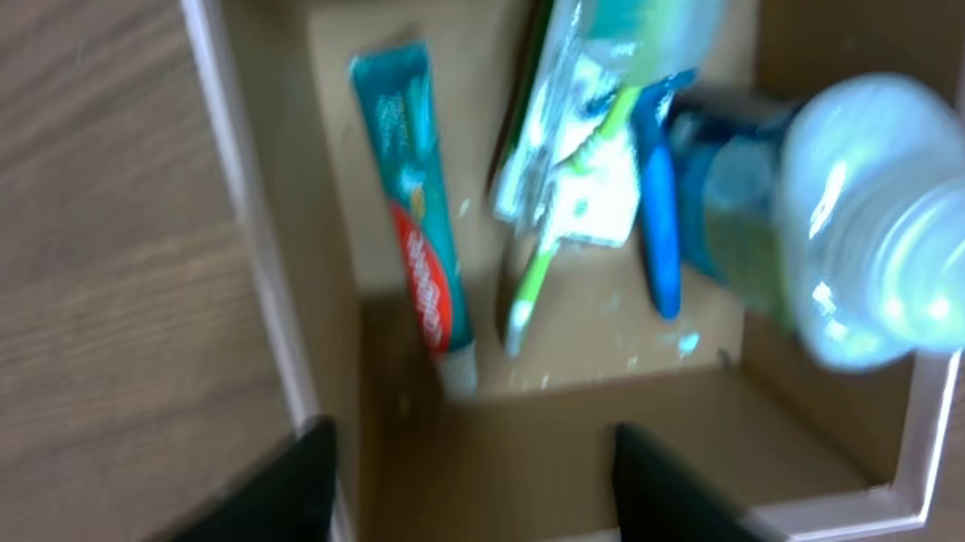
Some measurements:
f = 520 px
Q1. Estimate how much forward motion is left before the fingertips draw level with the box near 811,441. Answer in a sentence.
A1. Counting only the direction the gripper points, the box near 811,441 is ahead of the jaw tips by 8.0 cm.

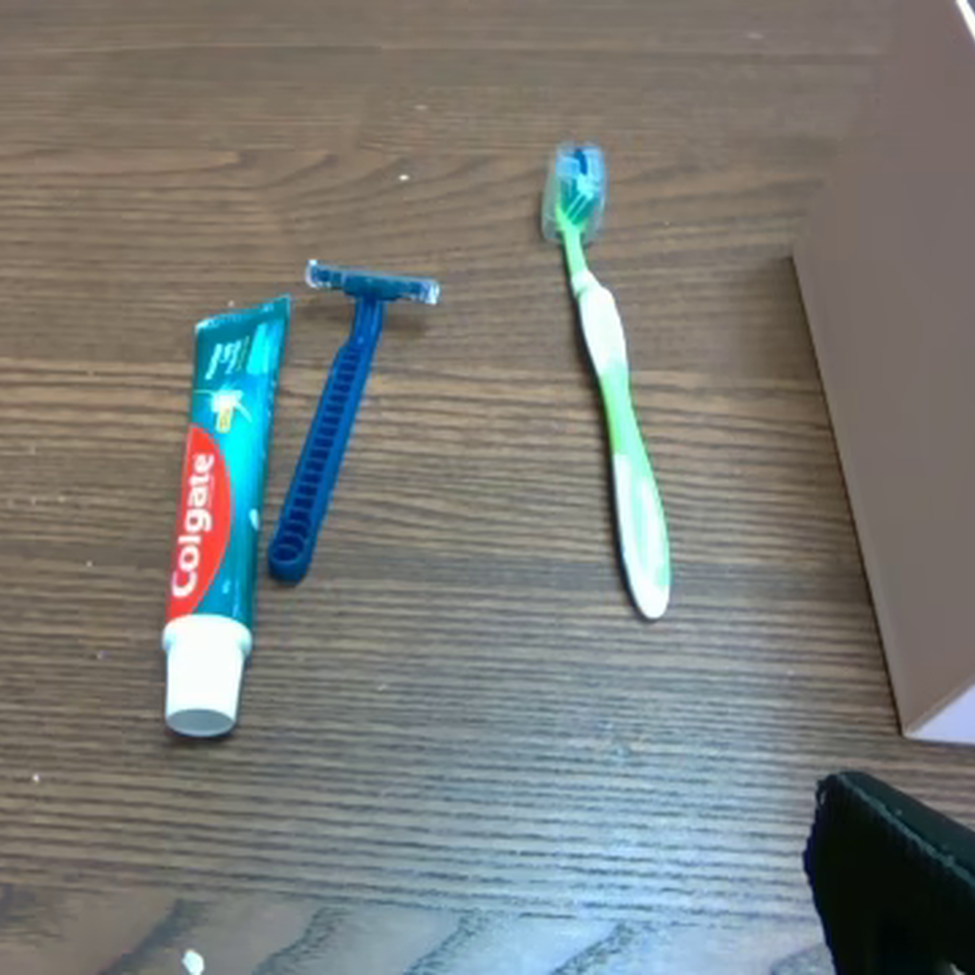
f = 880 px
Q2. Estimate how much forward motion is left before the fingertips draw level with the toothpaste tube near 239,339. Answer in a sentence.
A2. Counting only the direction the gripper points, the toothpaste tube near 239,339 is ahead of the jaw tips by 19.0 cm.

